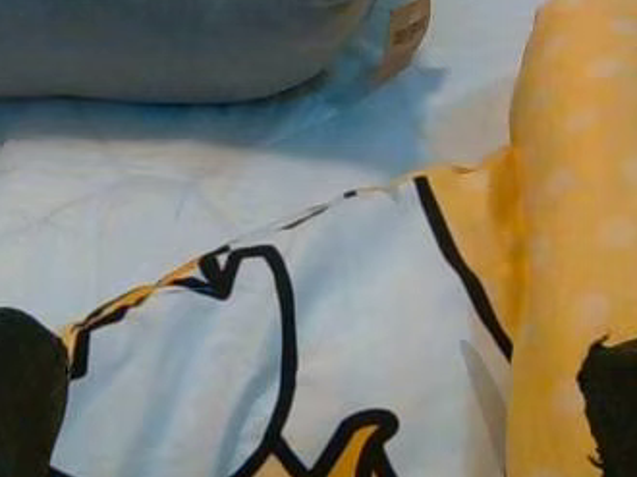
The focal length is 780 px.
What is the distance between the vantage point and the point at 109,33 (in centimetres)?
36.7

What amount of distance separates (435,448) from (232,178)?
7.17 inches

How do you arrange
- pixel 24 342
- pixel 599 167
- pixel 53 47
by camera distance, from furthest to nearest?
1. pixel 53 47
2. pixel 599 167
3. pixel 24 342

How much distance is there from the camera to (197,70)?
0.378 metres

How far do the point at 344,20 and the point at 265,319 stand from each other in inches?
5.20

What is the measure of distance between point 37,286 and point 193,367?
101 mm

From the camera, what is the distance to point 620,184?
26.1cm

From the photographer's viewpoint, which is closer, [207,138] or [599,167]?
[599,167]

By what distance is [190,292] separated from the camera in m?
0.300

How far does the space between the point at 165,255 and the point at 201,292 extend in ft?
0.175

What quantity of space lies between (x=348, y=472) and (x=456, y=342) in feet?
0.192

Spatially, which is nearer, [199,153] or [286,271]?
[286,271]

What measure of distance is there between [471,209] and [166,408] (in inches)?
5.48

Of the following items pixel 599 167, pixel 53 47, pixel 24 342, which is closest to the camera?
pixel 24 342

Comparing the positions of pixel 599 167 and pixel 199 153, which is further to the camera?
pixel 199 153

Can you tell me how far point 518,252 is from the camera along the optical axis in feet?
0.947

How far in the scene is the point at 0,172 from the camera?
409mm

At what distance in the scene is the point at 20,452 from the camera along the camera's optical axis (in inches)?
3.18

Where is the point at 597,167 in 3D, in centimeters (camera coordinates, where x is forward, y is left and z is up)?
(26.9, -9.2, 2.3)

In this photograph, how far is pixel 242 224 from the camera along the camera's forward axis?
14.06 inches

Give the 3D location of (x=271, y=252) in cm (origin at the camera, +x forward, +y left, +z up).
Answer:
(30.7, 1.9, -0.6)

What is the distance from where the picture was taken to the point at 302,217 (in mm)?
323

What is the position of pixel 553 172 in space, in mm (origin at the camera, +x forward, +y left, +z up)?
(278, -80, 22)
